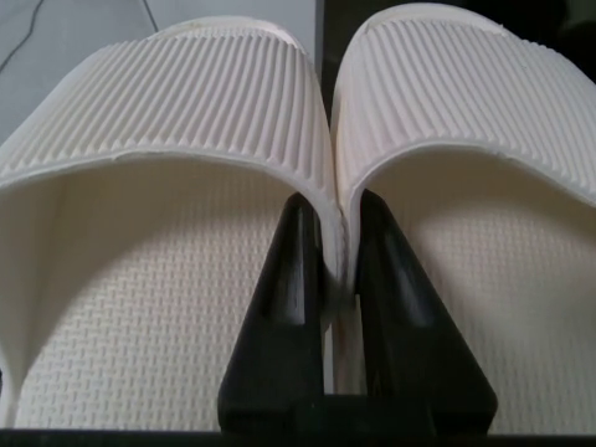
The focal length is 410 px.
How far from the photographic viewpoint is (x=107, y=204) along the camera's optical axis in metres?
0.170

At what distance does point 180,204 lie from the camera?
0.646 ft

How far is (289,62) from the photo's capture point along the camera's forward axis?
17.5 centimetres

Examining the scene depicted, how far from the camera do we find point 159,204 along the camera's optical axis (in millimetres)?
196

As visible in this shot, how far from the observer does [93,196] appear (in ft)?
0.553

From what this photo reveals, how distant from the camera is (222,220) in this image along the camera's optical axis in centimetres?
19.2

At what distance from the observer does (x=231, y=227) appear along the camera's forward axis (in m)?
0.188

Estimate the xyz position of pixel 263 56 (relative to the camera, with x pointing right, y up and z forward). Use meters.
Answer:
(-0.015, 0.073, 0.176)

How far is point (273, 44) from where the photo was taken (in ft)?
0.596

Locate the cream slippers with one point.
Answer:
(333, 236)
